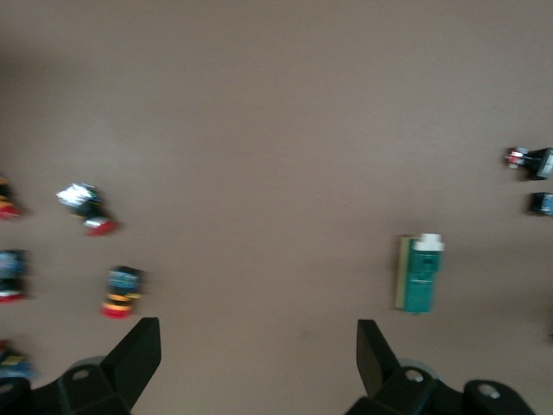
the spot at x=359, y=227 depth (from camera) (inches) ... 21.8
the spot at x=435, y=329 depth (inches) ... 22.8
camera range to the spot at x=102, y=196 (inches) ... 20.4
